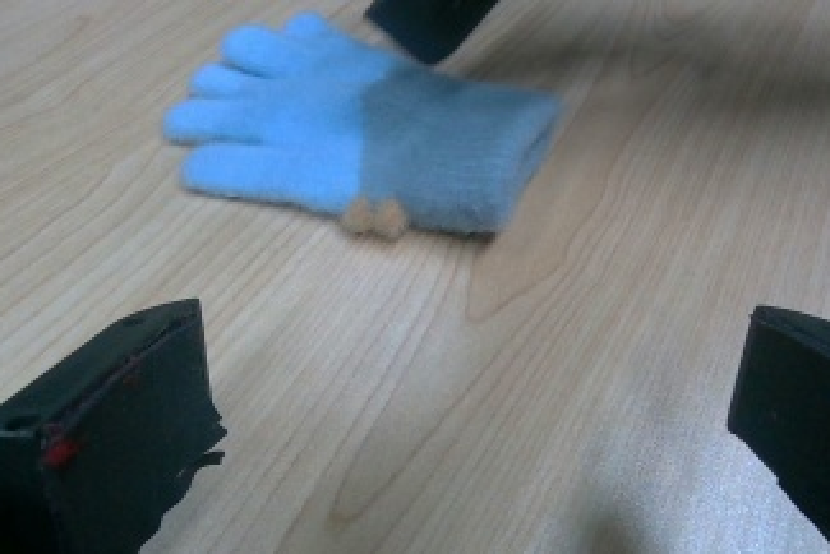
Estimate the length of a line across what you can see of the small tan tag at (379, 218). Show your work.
Real size ~ 1.9 cm
Edge pixels: (343, 216), (407, 221)
Size in pixels = sqrt((407 - 343)**2 + (221 - 216)**2) = 64 px
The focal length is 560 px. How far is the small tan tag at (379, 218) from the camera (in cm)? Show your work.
Distance from the camera = focal length * real size / size in pixels = 560 * 1.9 / 64 = 16.6 cm
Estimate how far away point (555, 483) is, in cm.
11.9
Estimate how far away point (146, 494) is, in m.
0.073
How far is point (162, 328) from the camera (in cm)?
7.6
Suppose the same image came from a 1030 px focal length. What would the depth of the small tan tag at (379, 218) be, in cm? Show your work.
Distance from the camera = focal length * real size / size in pixels = 1030 * 1.9 / 64 = 30.6 cm
